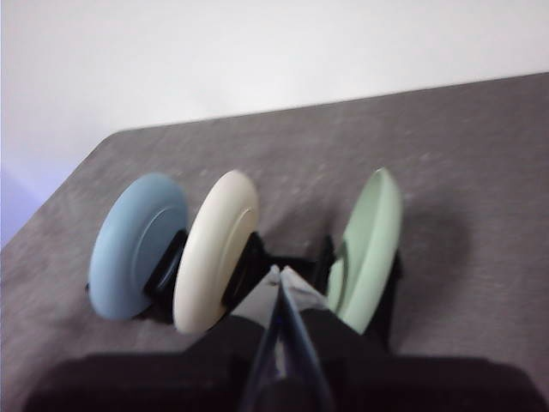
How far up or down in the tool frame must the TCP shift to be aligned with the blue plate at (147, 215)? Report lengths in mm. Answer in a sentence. It's 107 millimeters down.
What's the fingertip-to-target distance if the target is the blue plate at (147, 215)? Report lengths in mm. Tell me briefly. 369 millimeters.
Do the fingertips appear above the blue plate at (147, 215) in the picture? No.
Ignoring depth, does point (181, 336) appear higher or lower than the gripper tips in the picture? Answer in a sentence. Point (181, 336) is lower in the picture.
